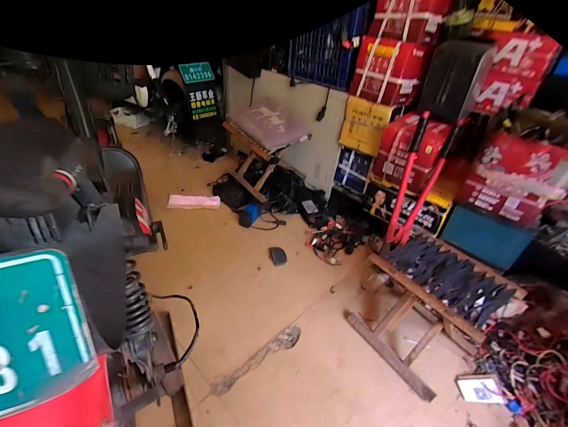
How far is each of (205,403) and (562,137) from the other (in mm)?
1160

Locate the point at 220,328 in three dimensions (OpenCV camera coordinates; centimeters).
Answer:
(-20.5, 36.9, 93.9)

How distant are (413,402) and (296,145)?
3.650 ft

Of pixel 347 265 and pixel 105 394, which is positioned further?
pixel 347 265

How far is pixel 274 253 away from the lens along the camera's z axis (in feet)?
3.83

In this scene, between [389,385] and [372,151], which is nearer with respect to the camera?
[389,385]

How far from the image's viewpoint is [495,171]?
828mm

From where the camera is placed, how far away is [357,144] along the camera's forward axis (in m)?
1.19

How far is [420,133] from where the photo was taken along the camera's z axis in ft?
3.04

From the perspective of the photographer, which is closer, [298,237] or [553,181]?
[553,181]

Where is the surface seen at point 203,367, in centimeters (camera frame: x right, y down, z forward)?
(-22.5, 43.0, 81.6)

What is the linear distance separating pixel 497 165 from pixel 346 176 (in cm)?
60.3

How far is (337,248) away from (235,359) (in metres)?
0.60

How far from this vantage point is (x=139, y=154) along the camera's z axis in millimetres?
1871

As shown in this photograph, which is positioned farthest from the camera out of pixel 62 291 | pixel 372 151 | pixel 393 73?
pixel 372 151

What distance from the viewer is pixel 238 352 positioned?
87.5cm

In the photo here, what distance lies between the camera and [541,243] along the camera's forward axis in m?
1.01

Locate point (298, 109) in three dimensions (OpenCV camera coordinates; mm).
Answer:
(67, -479, 1343)

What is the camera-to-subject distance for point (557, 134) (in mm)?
785

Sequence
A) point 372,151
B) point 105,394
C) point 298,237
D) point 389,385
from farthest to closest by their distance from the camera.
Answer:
1. point 298,237
2. point 372,151
3. point 389,385
4. point 105,394

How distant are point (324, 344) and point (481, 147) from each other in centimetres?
74.1

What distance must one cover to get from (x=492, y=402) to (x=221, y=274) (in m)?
0.92

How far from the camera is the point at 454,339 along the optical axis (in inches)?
37.58
